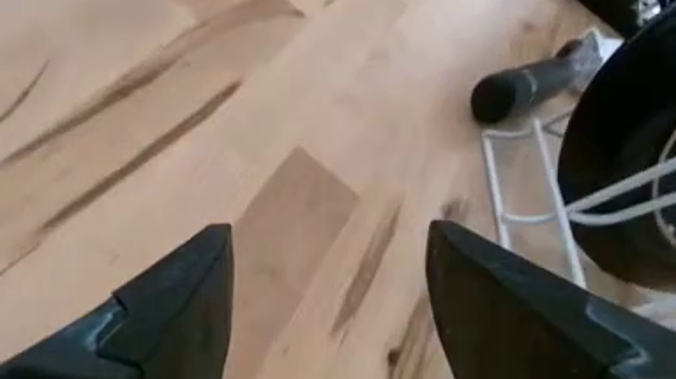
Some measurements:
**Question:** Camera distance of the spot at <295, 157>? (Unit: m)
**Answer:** 0.304 meters.

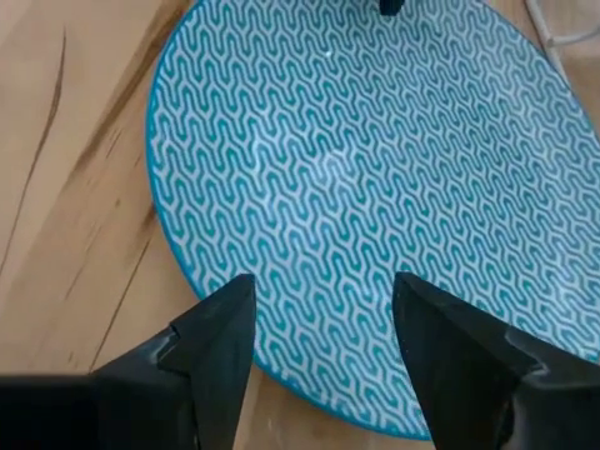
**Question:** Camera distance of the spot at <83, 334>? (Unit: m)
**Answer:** 0.134 meters.

